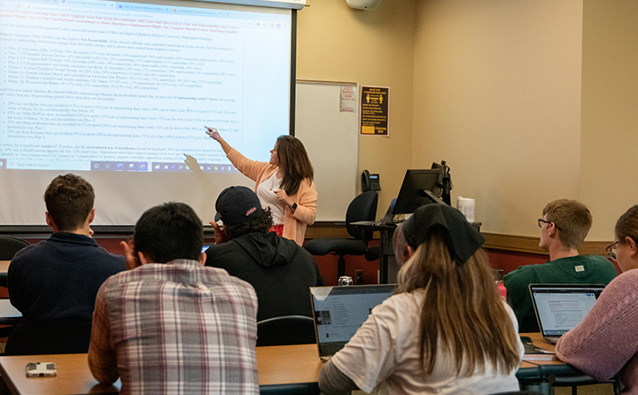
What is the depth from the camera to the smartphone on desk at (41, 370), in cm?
159.4
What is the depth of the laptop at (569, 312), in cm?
216.6
